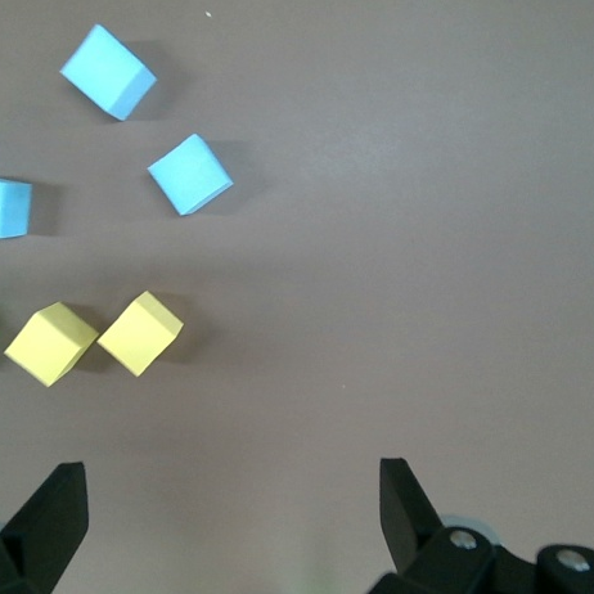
Input: If the yellow cube at pixel x=53, y=340 is moved to line up with the still gripper, must that move be to the right?
A. No B. Yes
Output: B
Input: Is the light blue block at pixel x=190, y=175 positioned to the right of the end effector?
A. No B. Yes
Output: A
Input: The light blue block at pixel x=190, y=175 remains still. In the picture, must the yellow cube at pixel x=53, y=340 travel down or up to get to it?
A. down B. up
Output: B
